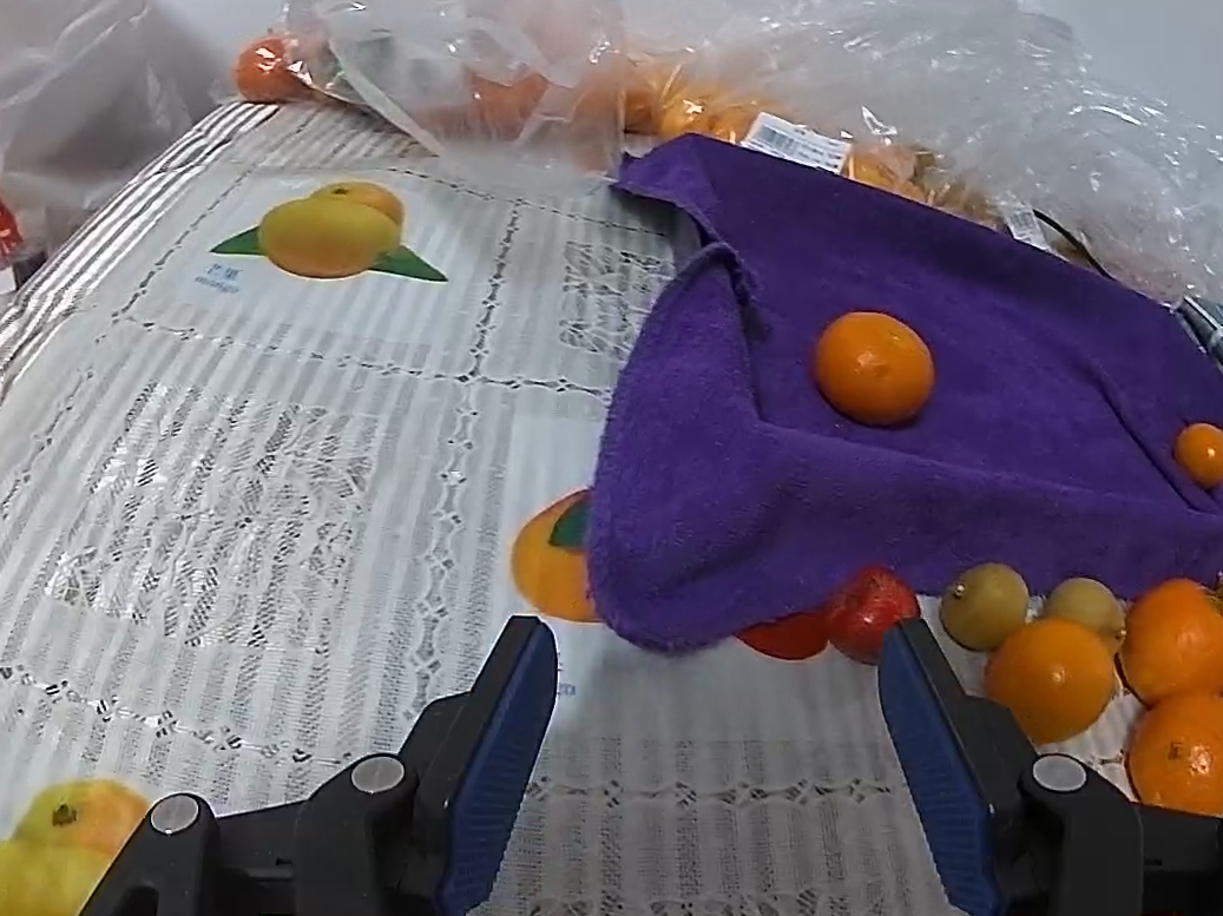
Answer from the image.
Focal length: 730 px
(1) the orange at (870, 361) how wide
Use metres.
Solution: 0.041
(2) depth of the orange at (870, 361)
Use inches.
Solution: 9.0
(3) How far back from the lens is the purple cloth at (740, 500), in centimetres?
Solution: 16.2
